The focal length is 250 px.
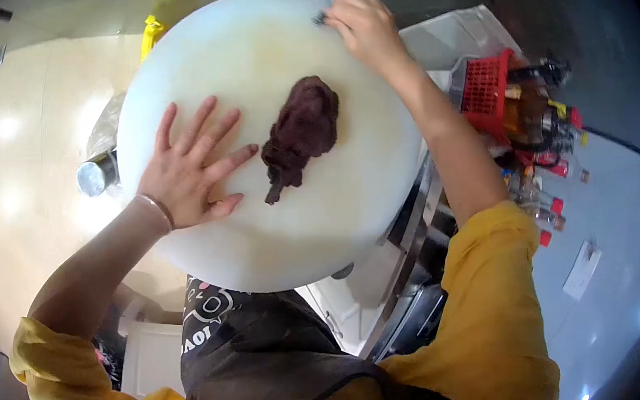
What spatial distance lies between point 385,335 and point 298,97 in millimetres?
646

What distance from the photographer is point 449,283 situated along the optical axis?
235 mm

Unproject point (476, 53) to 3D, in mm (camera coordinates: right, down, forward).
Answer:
(333, -301, 381)

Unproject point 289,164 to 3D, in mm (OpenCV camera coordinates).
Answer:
(-33, -39, 273)

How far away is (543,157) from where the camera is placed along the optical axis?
45.9cm

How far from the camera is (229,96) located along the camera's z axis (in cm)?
24.3

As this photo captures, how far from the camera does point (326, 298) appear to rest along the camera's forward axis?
2.968 ft

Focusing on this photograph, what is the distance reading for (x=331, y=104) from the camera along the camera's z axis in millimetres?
256

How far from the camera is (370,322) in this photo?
673 mm

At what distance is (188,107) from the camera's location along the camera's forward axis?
228 mm

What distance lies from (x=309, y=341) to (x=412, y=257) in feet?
1.053

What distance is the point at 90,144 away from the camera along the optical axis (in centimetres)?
30.2

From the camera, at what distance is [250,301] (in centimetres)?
45.8

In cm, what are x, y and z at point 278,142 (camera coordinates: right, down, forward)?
(-4.2, -5.8, 24.6)

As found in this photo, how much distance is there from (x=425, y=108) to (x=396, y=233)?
434mm
